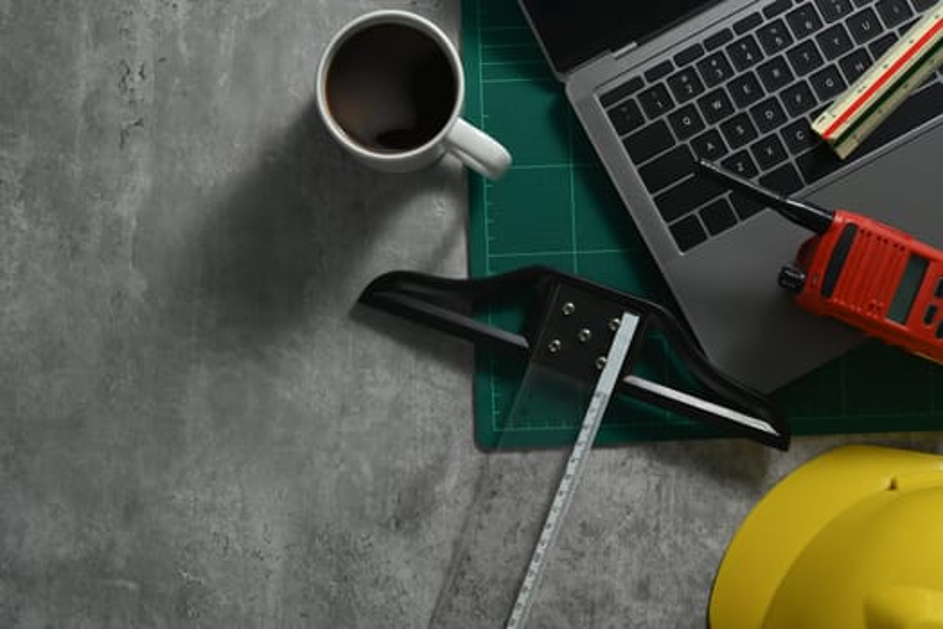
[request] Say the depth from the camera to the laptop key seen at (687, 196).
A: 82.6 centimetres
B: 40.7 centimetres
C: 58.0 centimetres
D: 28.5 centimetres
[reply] A
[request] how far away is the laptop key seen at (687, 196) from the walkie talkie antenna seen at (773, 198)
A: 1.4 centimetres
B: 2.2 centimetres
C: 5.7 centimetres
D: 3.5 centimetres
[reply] C
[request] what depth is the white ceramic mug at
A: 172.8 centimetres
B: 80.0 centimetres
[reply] B
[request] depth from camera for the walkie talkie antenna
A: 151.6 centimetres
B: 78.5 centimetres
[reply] B
